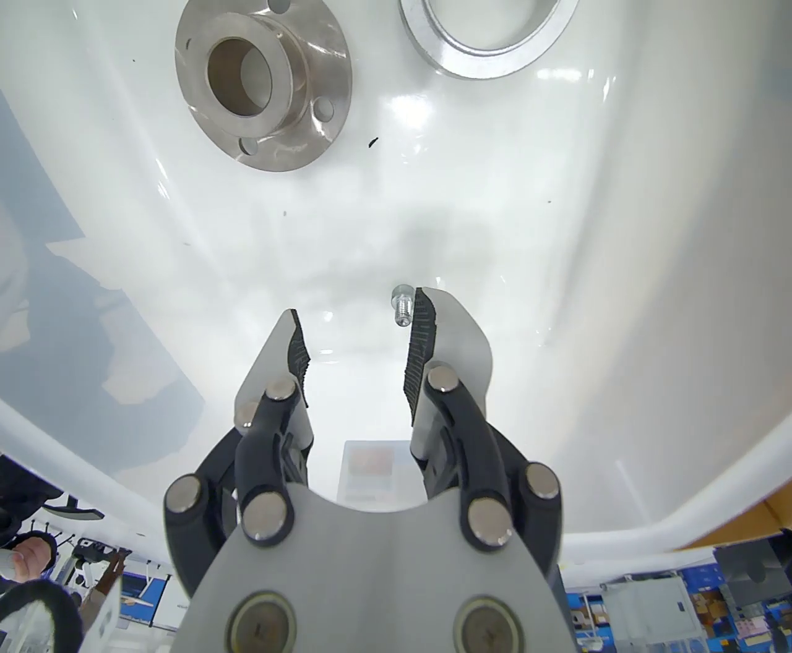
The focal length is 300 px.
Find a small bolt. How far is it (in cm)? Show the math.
Position in the image: (401, 303)
Endpoints: (400, 327), (404, 284)
Apparent size = √((404 - 400)² + (327 - 284)²) = 43 px
Physical size ≈ 2.1 cm
Distance = focal length × physical size / apparent size = 300 × 2.1 / 43 = 14.7 cm
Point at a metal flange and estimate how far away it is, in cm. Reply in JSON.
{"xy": [262, 82], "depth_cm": 9.1}
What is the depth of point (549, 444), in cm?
24.2
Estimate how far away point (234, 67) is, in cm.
8.5
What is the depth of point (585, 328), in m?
0.158
